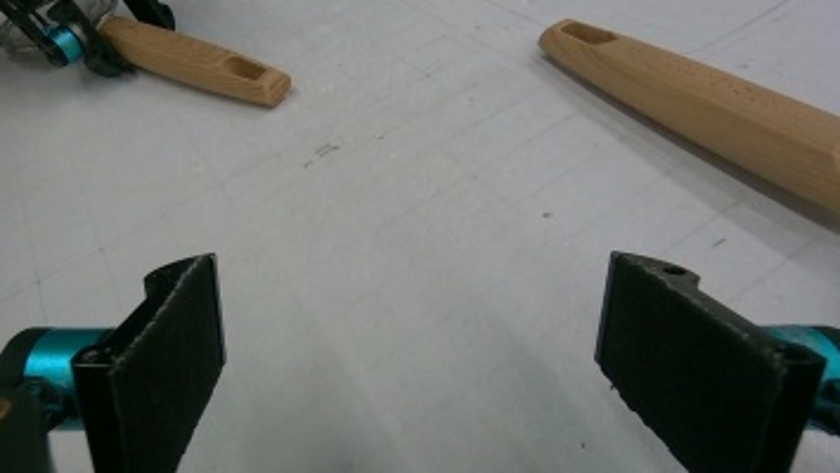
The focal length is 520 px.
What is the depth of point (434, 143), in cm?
18.5
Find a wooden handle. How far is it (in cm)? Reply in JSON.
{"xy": [793, 143], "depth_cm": 13.2}
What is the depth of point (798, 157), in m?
0.131
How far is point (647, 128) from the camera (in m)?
0.170
